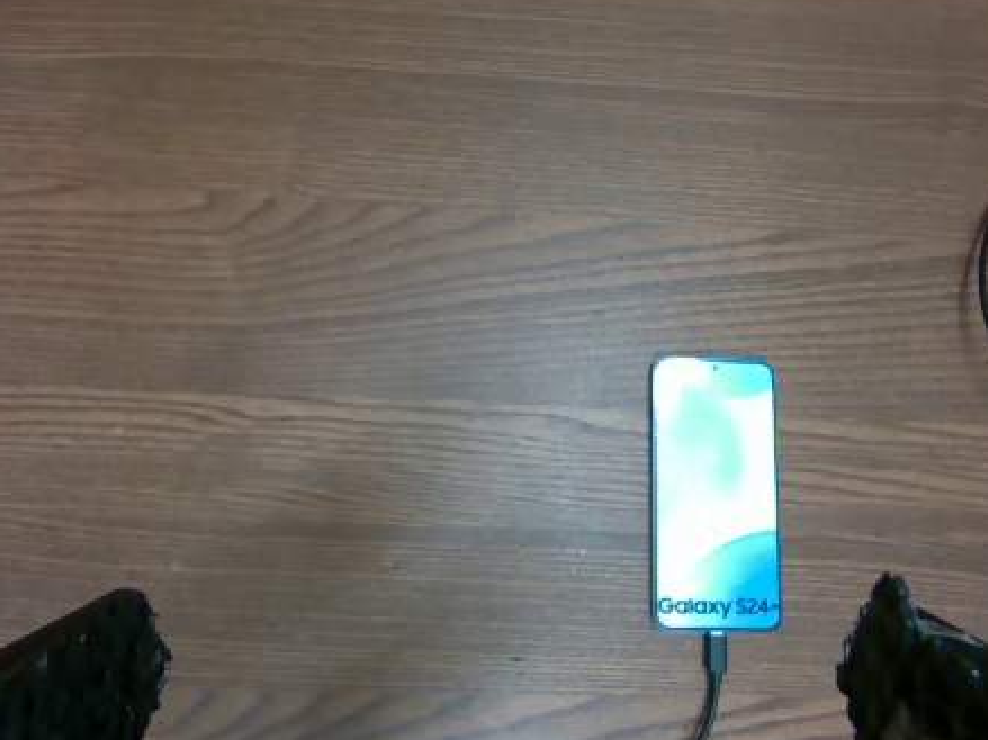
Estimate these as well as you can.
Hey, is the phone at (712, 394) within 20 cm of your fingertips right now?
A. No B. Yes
A. No

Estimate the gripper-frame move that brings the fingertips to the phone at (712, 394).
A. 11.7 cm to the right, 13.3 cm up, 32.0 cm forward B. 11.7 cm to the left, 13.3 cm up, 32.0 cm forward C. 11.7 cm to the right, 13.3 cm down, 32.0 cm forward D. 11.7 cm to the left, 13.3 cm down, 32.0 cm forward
C. 11.7 cm to the right, 13.3 cm down, 32.0 cm forward

